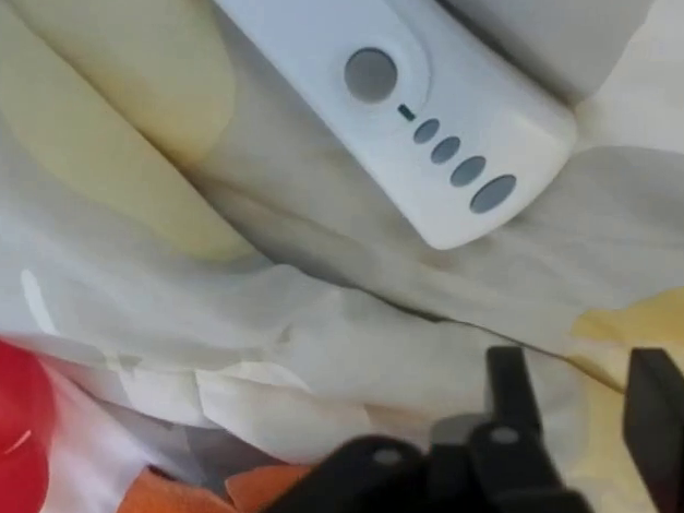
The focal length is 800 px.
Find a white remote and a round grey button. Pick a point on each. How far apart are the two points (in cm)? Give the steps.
White remote: at (447, 124), depth ≈ 23.5 cm
Round grey button: at (370, 70), depth ≈ 22.8 cm
Offset in the image plane ≈ 2.6 cm
Depth offset = 23.5 - 22.8 = 0.7 cm
Straight-line distance = √(offset in the image plane² + depth offset²) = √(2.6² + 0.7²) = 2.7 cm
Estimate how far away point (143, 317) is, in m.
0.259
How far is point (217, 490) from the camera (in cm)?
35.1
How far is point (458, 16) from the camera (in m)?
0.233
